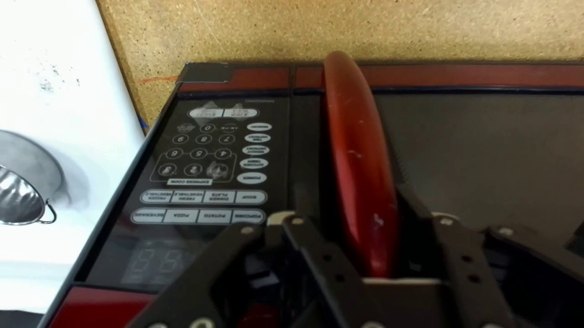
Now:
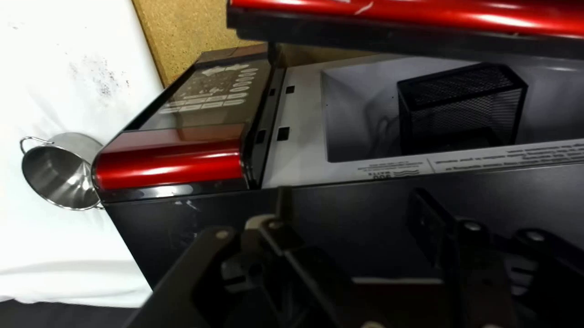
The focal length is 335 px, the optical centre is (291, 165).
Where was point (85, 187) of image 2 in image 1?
[21, 192]
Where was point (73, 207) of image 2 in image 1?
[6, 221]
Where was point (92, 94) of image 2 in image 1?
[28, 88]
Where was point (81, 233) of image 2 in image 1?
[16, 236]
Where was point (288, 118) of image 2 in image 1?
hidden
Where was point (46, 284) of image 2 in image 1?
out of view
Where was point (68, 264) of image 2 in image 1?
[0, 266]
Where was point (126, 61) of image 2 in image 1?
[77, 54]
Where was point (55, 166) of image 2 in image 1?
out of view
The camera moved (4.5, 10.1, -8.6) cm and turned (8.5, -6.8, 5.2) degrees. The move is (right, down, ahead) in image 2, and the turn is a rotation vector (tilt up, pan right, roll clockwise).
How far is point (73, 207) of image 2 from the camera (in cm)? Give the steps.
Match in image 1: (6, 221)
Lens distortion: small
Without the rotation = (6, 221) rotated by (-8.5, 6.8, -5.2) degrees = (67, 290)
Parallax in y = 290 - 207 = 83 px
Pixels from centre = 290 - 165 = 125 px
Depth = (focal length * move down - pixels from centre * move ahead) / parallax = (335 * 10.1 - 125 * (-8.6)) / 83 = (3383.5 - (-1075)) / 83 = 4458.5 / 83 = 53.7 cm
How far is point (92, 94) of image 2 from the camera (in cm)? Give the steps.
Match in image 1: (28, 88)
Lens distortion: small
Without the rotation = (28, 88) rotated by (-8.5, 6.8, -5.2) degrees = (88, 163)
Parallax in y = 163 - 94 = 69 px
Pixels from centre = 163 - 165 = -2 px
Depth = (focal length * move down - pixels from centre * move ahead) / parallax = (335 * 10.1 - (-2) * (-8.6)) / 69 = (3383.5 - 17.2) / 69 = 3366.3 / 69 = 48.8 cm
